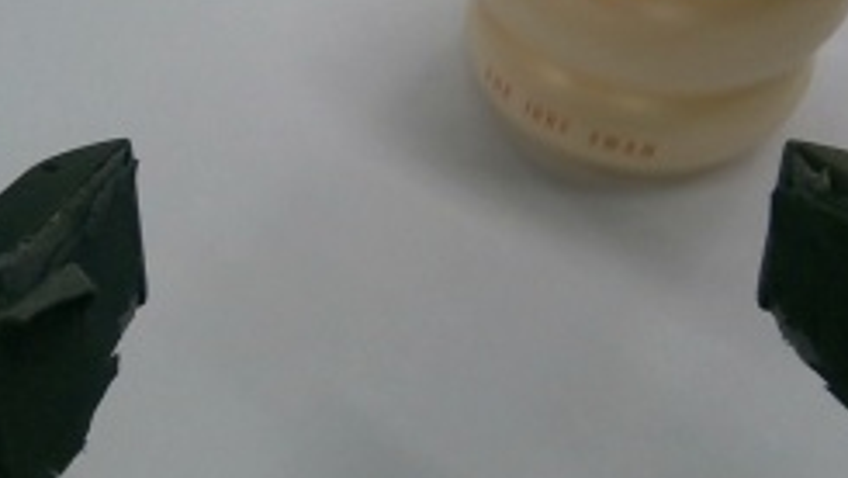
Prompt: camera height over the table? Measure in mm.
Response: 181 millimeters.

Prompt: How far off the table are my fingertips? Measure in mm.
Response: 90 millimeters.

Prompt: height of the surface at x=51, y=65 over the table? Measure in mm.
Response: 0 millimeters.

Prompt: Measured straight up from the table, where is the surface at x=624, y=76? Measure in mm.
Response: 41 millimeters.

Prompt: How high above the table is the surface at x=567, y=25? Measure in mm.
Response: 52 millimeters.

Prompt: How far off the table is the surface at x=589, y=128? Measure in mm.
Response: 22 millimeters.

